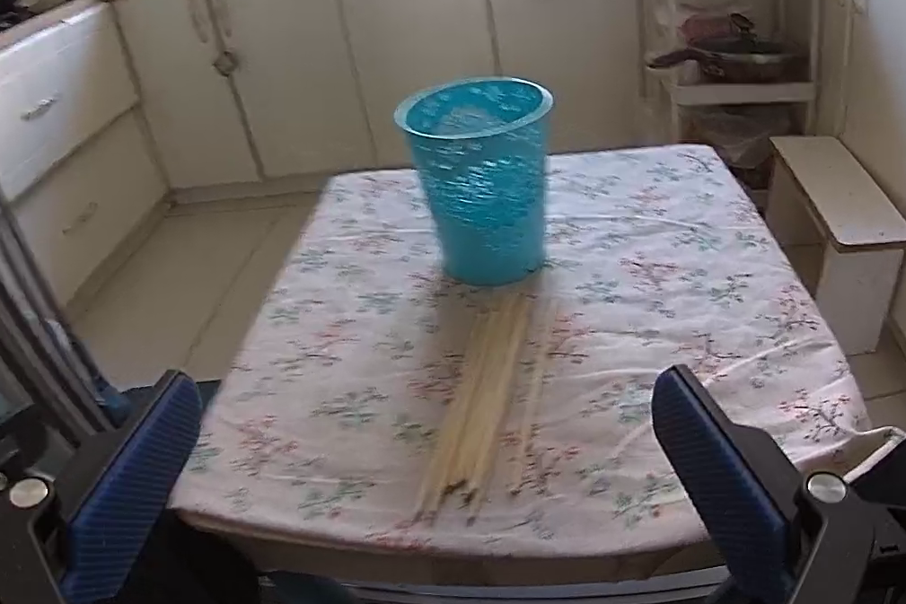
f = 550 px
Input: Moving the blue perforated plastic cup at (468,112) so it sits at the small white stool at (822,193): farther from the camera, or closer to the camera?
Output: farther
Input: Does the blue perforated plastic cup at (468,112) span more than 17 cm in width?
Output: no
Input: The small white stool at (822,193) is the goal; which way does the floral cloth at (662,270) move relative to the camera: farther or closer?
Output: farther
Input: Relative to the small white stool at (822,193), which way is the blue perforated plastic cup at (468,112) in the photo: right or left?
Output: left
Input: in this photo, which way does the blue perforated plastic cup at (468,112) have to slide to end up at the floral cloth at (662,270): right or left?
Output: right
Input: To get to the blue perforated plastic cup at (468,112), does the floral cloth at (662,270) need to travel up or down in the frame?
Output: up
